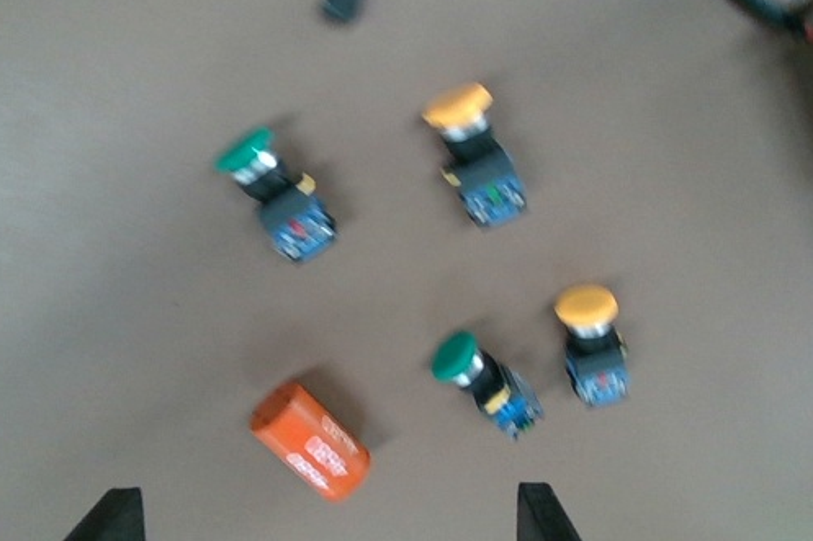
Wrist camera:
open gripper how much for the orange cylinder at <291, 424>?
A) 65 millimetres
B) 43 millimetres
B
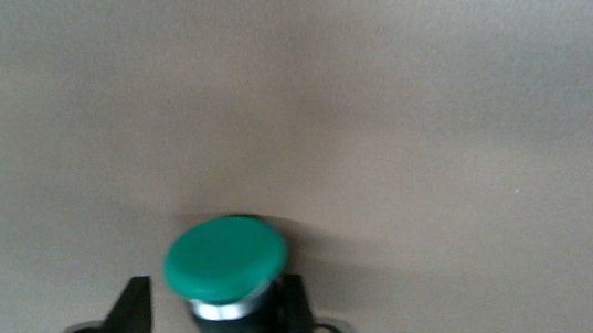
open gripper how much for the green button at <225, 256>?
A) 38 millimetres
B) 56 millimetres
A
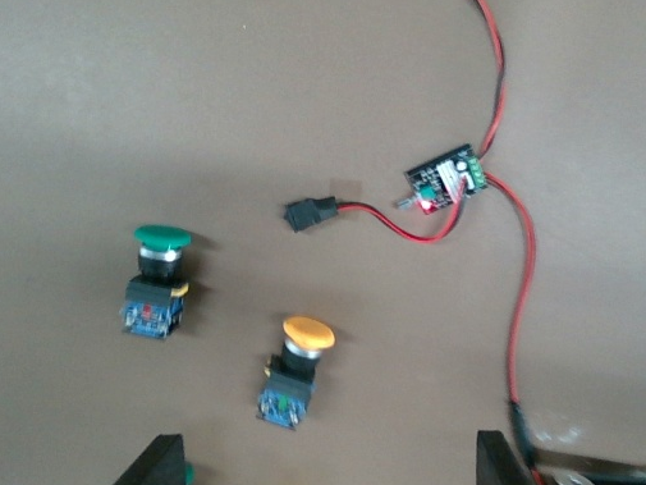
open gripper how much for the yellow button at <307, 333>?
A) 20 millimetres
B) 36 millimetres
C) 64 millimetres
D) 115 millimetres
B
